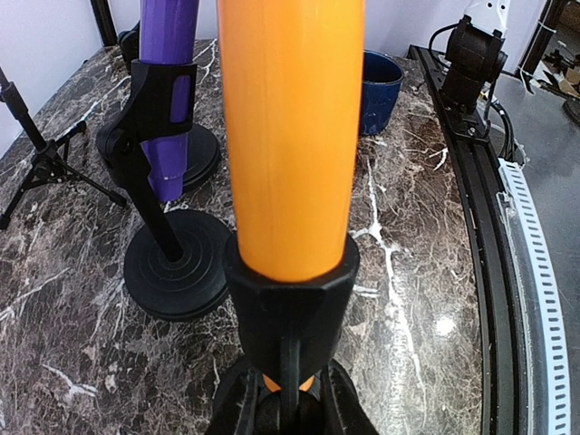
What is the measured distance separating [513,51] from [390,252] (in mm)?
630

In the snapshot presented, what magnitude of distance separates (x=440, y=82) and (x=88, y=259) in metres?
0.60

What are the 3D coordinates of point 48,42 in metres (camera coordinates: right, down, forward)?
(-0.479, -0.361, 0.437)

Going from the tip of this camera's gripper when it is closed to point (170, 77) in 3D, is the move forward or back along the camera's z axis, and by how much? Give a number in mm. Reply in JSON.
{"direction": "forward", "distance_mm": 61}

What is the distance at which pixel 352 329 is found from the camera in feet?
0.82

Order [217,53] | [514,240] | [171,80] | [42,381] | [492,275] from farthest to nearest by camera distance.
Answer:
[217,53] > [514,240] > [492,275] > [42,381] > [171,80]

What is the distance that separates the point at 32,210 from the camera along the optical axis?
314mm

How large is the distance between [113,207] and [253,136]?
313 millimetres

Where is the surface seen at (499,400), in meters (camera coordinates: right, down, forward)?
(0.201, 0.167, 0.204)

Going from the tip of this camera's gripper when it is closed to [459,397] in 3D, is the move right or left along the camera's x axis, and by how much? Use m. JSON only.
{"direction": "right", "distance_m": 0.153}

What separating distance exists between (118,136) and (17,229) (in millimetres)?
300

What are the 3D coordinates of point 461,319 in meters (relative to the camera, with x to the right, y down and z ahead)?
(0.170, 0.095, 0.251)

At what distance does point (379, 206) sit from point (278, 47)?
28.9 centimetres

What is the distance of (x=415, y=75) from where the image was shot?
0.49 metres

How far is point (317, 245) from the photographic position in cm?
7.8

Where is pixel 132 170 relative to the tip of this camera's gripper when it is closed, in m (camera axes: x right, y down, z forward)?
(-0.090, -0.082, 0.073)

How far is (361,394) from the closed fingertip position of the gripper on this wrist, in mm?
166

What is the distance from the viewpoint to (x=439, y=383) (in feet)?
0.72

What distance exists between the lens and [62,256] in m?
0.28

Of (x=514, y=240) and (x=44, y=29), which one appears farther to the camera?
(x=44, y=29)

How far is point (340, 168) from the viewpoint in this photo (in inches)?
2.76

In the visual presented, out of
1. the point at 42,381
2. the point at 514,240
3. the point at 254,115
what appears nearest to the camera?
the point at 254,115

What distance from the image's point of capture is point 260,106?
0.06 m

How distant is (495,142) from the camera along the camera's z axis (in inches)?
15.58

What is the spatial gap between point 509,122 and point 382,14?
335 millimetres

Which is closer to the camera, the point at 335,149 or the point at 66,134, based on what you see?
the point at 335,149
